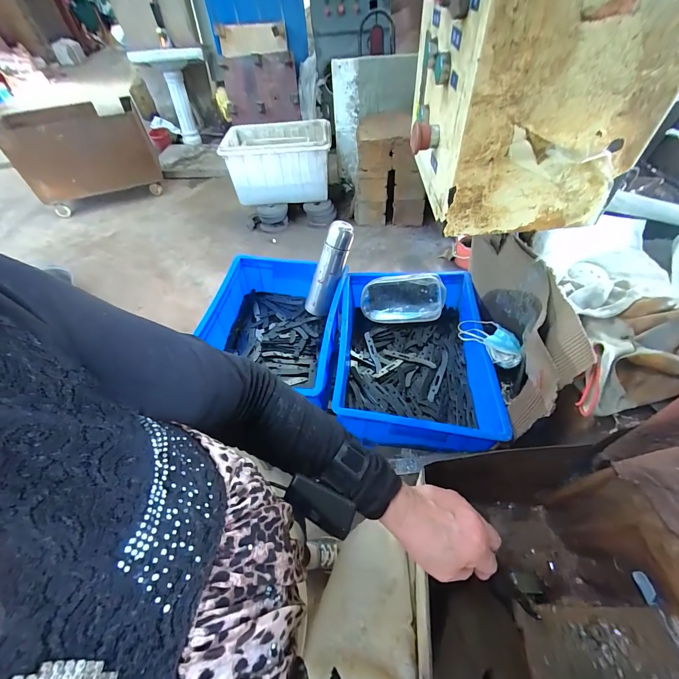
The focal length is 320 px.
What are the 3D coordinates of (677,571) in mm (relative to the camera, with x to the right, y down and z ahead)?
(319, 218, 301)

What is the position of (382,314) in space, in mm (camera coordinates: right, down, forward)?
(108, -63, 799)

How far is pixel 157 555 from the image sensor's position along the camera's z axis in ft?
0.546

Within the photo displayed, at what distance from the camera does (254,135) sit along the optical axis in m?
2.017

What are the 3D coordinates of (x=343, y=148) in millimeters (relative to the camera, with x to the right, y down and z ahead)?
(32, -1403, 2346)

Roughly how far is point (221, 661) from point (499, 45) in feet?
1.586

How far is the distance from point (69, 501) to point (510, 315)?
0.649 metres

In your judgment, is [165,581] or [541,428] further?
[541,428]

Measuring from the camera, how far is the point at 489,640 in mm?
400

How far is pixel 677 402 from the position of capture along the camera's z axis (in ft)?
1.172

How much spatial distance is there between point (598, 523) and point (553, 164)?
45.2cm

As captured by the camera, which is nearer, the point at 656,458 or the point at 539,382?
the point at 656,458

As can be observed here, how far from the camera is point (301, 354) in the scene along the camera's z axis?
0.777 metres

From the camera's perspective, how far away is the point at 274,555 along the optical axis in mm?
206

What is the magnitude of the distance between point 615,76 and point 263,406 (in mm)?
453

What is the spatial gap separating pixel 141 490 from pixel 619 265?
0.756m

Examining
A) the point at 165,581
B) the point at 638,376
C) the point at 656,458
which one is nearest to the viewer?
the point at 165,581

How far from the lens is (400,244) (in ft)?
6.570

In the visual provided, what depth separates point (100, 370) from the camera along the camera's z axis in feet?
0.620

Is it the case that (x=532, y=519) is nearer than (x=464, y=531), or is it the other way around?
(x=464, y=531)

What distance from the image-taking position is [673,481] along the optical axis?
0.304m

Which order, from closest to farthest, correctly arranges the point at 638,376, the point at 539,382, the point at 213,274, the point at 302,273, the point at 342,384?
the point at 638,376 < the point at 539,382 < the point at 342,384 < the point at 302,273 < the point at 213,274

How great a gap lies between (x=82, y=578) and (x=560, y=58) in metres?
0.493
